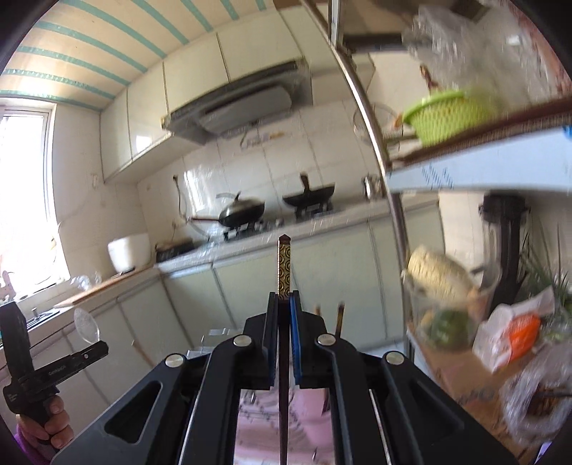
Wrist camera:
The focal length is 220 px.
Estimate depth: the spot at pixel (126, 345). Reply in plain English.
Around 75.4 centimeters.
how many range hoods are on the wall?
one
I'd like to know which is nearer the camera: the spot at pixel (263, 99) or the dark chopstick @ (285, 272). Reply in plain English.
That would be the dark chopstick @ (285, 272).
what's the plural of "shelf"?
shelves
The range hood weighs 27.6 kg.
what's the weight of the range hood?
27.6 kg
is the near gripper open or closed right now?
closed, around a dark stick
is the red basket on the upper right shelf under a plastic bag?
the basket there is lime green, not red
